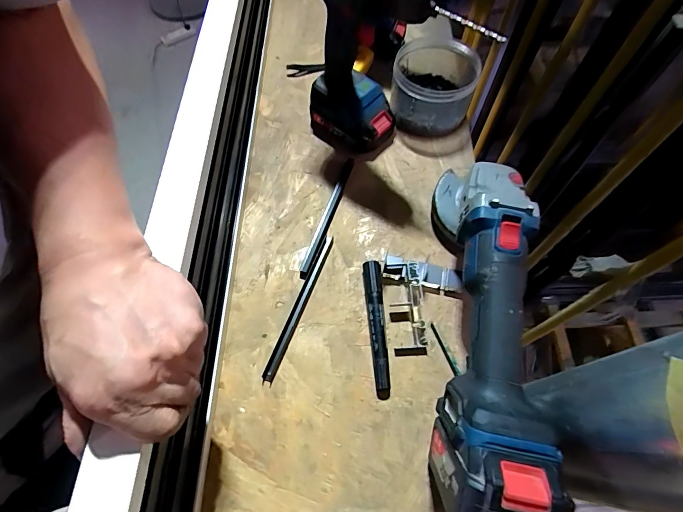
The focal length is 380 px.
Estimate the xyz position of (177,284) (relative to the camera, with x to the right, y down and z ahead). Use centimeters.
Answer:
(-11.7, 2.0, 27.1)

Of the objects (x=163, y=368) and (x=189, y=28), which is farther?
(x=189, y=28)

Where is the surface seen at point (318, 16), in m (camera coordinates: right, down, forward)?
(-0.039, -0.417, 0.662)

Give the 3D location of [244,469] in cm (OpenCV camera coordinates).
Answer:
(-9.2, 20.1, 35.7)

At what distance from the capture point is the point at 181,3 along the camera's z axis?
7.067 feet

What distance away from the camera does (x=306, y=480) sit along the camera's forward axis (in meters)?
0.355

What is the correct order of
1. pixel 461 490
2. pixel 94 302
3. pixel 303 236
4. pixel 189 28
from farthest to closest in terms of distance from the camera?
pixel 189 28 → pixel 303 236 → pixel 461 490 → pixel 94 302

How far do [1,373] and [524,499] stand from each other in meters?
0.384

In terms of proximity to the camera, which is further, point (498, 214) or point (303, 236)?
point (303, 236)

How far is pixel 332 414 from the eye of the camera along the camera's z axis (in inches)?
14.98

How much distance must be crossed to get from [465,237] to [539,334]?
0.469m

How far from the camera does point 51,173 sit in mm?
253

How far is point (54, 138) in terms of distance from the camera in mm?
264

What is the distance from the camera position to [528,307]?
120.3 cm

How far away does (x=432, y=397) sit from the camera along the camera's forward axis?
0.385 metres

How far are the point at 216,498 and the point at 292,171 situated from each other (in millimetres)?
381

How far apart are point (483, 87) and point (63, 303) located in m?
1.153

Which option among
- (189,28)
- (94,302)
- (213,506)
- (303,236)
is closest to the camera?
(94,302)

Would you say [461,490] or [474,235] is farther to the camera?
[474,235]

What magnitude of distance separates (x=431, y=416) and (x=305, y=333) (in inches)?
6.08

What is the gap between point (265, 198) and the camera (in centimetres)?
49.7

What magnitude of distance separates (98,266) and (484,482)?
0.953ft

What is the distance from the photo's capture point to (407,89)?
0.502m
